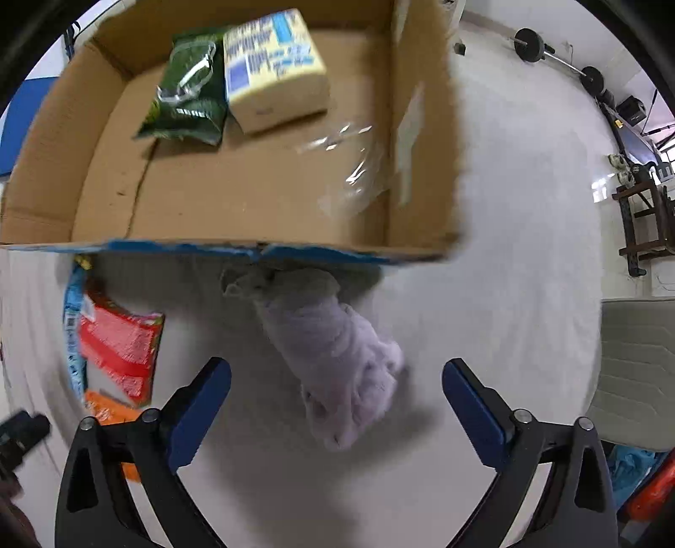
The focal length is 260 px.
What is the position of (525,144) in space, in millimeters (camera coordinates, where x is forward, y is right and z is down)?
(173, 181, -135)

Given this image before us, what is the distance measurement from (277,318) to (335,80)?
0.646 ft

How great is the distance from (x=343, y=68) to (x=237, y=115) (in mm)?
114

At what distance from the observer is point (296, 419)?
16.2 cm

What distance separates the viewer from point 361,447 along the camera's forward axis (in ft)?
0.526

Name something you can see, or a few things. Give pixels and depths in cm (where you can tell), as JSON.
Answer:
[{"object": "box", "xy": [253, 202], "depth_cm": 16.8}, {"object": "purple cloth", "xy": [338, 358], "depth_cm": 14.6}, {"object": "green packet", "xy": [190, 84], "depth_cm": 12.9}, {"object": "yellow pack", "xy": [274, 63]}, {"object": "desk", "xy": [506, 211], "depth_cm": 16.9}]

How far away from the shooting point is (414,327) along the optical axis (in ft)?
0.538

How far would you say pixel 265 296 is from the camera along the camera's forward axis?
14.9cm

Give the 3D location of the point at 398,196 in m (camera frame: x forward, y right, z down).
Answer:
(0.142, 0.035, -0.051)

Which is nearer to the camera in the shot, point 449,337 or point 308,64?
point 308,64

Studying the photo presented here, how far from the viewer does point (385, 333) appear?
0.164 meters

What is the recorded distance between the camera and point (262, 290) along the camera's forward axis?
15.1cm

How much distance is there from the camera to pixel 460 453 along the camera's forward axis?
0.160m

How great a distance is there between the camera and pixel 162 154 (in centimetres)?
17.1

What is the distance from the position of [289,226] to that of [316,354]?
0.084 meters

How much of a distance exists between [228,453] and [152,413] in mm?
139

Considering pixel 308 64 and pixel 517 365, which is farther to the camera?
pixel 517 365
